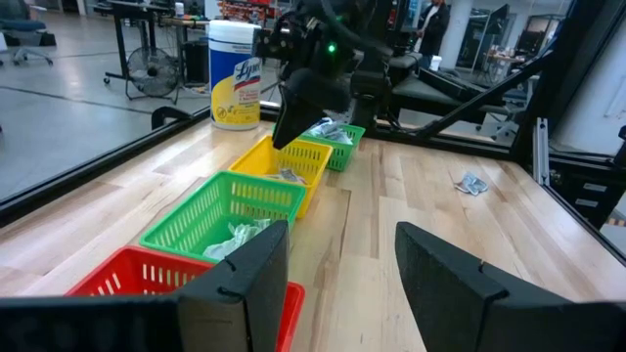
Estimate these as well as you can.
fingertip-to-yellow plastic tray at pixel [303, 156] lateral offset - 3 centimetres left
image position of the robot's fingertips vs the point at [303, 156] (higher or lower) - lower
